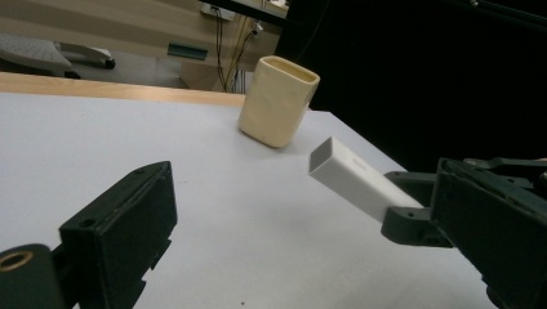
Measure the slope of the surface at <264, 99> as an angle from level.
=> 89 deg
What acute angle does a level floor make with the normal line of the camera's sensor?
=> 29 deg
